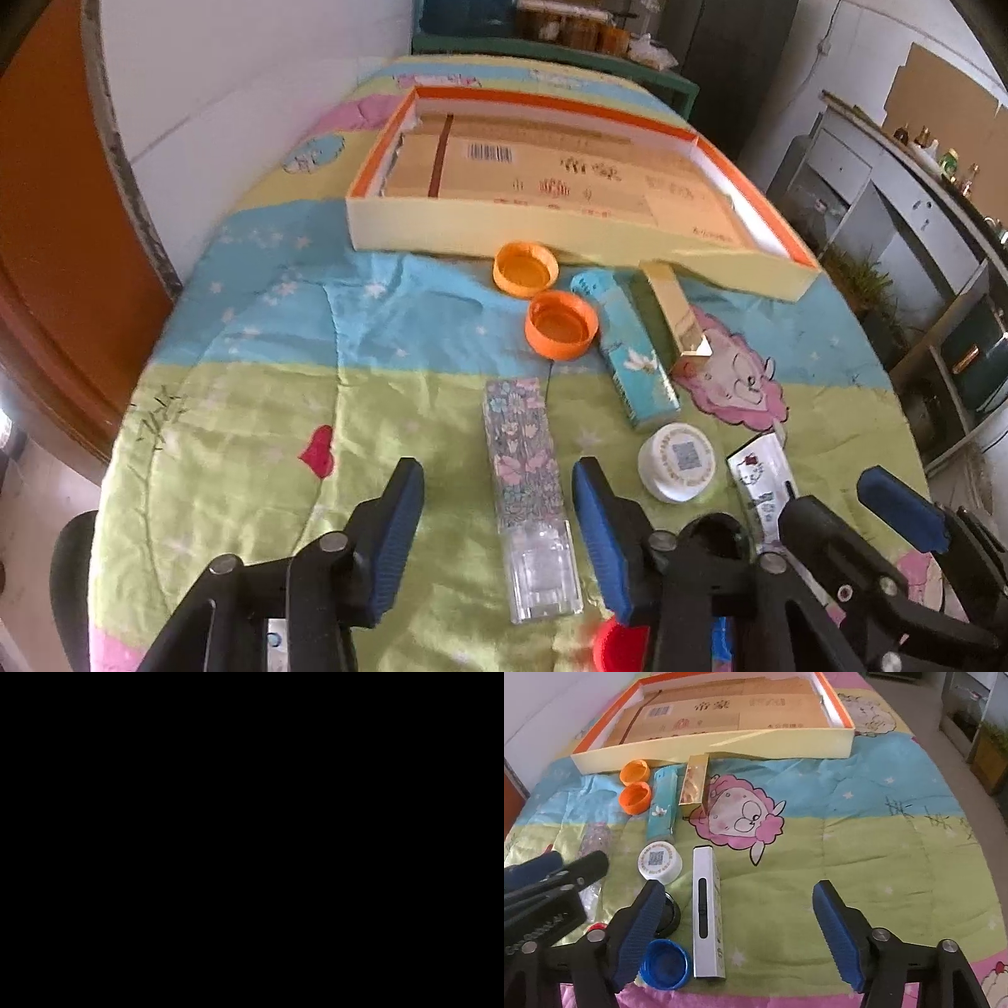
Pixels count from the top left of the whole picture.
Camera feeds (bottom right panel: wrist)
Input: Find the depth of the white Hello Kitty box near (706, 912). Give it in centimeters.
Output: Maybe 12.5 centimeters.
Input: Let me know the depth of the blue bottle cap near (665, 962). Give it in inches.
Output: The camera is 5.0 inches from the blue bottle cap near (665, 962).
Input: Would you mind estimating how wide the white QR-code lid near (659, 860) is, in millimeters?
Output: I'd say 29 millimeters.
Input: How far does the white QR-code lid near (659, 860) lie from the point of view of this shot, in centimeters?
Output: Its depth is about 16.2 centimeters.
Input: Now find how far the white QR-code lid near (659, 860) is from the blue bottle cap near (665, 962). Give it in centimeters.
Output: Around 6.7 centimeters, point to point.
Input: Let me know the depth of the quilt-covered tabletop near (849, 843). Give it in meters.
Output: Close to 0.167 meters.
